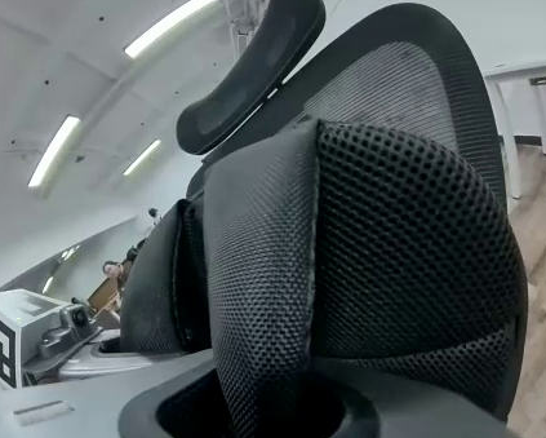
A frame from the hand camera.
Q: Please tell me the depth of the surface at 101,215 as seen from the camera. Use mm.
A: 3862 millimeters
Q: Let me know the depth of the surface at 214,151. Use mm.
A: 379 millimeters
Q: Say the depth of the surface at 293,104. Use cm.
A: 26.2 centimeters
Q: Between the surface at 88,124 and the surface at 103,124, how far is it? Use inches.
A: 19.3 inches
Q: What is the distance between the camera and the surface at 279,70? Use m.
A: 0.248 meters
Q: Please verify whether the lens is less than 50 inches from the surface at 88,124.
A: no
